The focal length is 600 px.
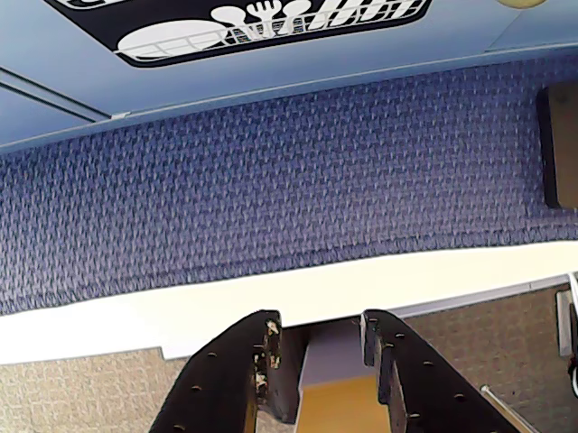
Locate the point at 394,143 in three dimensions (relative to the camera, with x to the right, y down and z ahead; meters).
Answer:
(0.044, -0.037, 0.313)

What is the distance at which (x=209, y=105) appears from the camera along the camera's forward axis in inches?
12.29

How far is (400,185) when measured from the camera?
31.6 cm

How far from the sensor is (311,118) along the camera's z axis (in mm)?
312

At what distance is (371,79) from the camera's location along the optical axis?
308mm

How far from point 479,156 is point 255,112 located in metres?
0.12

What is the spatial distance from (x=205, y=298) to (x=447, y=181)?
0.15 metres

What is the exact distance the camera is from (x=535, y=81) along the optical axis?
30.7 centimetres

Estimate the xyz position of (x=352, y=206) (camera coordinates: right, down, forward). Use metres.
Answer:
(0.023, -0.004, 0.318)

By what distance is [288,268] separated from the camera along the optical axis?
32.4 centimetres

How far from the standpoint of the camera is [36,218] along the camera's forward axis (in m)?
0.32

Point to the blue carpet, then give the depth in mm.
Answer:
(272, 199), 317 mm

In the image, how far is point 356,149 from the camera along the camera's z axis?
313mm

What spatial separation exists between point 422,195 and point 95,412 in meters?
0.87

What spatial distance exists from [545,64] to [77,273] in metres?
0.28

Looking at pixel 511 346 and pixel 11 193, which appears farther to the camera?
pixel 511 346

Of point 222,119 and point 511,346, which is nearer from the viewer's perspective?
point 222,119
